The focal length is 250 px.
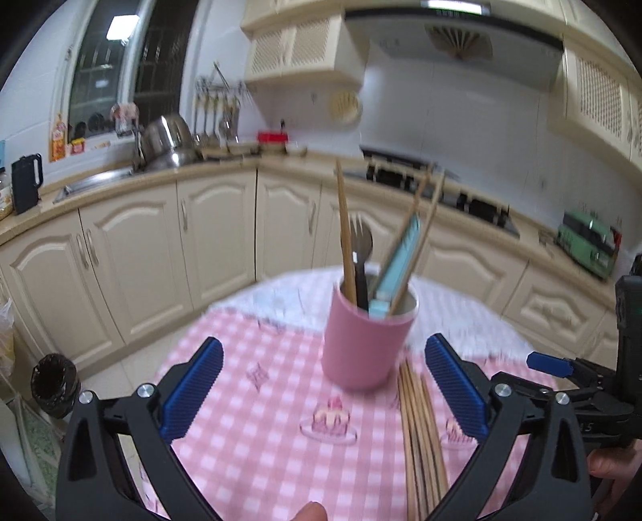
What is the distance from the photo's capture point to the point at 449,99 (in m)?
0.941

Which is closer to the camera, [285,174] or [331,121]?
[285,174]

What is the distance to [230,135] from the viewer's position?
145.1cm

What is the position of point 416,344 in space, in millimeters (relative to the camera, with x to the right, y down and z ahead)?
(128, 105, 312)

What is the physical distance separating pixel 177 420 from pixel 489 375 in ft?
1.187

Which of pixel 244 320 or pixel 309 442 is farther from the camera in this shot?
pixel 244 320

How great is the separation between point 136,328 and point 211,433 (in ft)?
3.445

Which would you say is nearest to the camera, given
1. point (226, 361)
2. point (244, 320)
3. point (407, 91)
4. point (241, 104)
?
point (226, 361)

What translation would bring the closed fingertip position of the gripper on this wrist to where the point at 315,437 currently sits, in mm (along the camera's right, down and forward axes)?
(-7, 125, 62)

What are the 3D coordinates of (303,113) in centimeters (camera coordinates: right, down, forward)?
(-14.3, -109.0, 149.3)

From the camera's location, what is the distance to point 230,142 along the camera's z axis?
144.7 cm

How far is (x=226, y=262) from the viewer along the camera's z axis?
1228mm

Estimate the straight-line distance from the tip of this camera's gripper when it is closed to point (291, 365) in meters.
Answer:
0.160

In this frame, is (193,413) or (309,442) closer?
(193,413)

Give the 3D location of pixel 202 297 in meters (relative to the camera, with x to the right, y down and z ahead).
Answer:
(-0.631, 0.156, 1.179)

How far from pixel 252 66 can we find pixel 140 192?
1.211 metres

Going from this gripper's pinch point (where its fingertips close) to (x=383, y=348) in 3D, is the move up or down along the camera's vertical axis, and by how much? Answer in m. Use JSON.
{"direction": "down", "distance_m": 0.037}

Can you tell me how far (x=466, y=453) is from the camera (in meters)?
0.171

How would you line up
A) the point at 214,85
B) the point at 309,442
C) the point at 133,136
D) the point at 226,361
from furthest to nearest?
the point at 214,85 → the point at 133,136 → the point at 226,361 → the point at 309,442

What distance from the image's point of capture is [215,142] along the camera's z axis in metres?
1.385

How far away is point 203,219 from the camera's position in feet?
3.301

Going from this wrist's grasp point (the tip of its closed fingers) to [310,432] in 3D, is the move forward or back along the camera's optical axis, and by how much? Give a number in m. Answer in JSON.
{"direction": "forward", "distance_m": 0.067}

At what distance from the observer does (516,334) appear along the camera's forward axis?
34.2 centimetres

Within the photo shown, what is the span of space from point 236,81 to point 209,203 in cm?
102.9

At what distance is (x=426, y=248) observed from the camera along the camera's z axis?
2.567ft

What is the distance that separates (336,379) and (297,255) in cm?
95.5

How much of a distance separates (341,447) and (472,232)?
71.0cm
